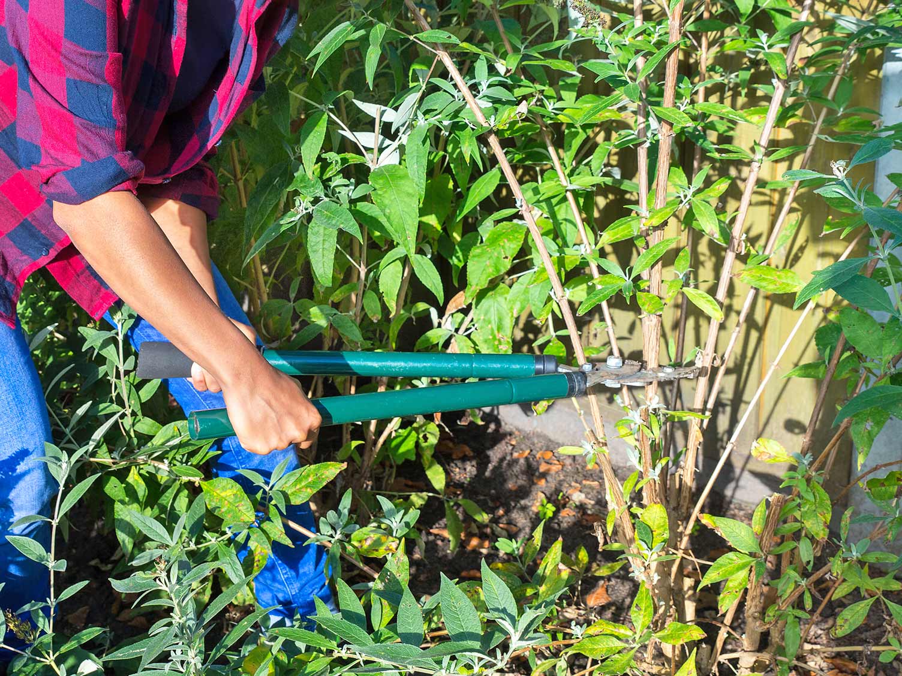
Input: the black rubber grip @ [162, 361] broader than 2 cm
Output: yep
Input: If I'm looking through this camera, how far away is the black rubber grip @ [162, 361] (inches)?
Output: About 47.2 in from the camera.
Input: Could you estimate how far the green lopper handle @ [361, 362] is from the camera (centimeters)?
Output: Roughly 124.1 cm.
